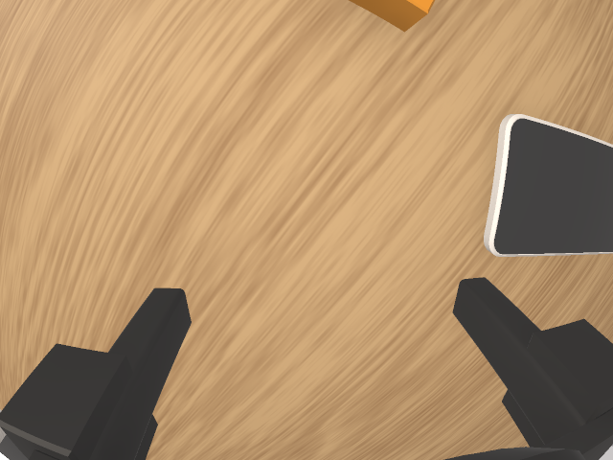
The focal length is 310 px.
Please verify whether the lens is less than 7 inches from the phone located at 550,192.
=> Yes
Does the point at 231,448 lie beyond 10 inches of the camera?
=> No
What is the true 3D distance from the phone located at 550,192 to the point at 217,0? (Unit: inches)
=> About 7.0 inches
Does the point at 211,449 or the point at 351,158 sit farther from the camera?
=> The point at 211,449
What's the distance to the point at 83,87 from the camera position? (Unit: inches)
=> About 4.2 inches
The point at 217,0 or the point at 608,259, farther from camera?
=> The point at 608,259
